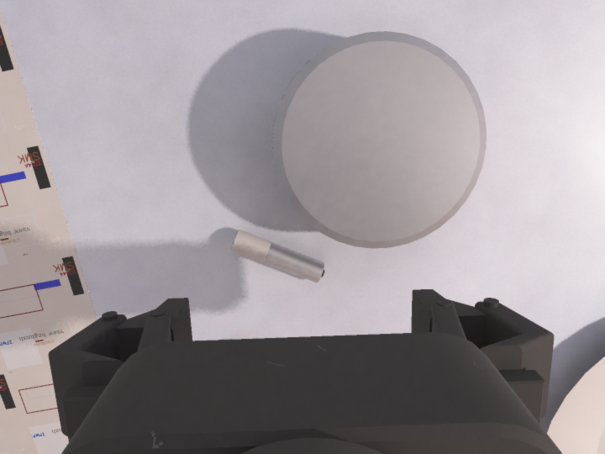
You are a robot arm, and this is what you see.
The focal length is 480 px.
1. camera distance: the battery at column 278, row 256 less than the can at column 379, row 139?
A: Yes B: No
B
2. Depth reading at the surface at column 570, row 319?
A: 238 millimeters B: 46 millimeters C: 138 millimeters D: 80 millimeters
A
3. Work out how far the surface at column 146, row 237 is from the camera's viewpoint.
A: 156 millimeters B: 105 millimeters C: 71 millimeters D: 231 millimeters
D
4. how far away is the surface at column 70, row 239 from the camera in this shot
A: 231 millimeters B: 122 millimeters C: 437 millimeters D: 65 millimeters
A
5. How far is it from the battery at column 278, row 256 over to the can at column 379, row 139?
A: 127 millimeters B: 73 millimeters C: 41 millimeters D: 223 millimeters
B
